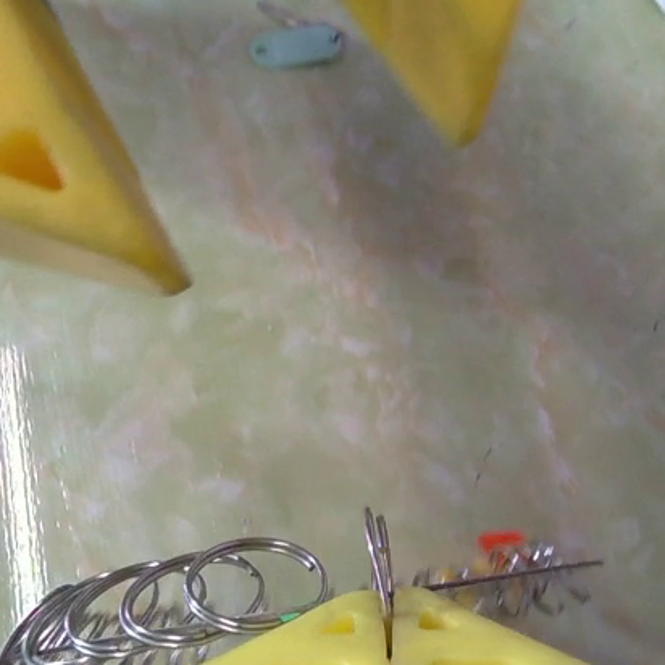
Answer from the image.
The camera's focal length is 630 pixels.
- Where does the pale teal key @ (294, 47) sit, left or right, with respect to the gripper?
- left
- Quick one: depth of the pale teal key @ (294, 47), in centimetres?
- around 33.6 cm
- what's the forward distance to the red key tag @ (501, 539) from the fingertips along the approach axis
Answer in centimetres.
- around 14.5 cm
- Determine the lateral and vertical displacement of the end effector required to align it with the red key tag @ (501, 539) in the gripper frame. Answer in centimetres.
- right by 5.2 cm; down by 10.3 cm
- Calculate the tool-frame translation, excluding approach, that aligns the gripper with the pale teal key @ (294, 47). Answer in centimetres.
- left by 4.6 cm; up by 9.2 cm
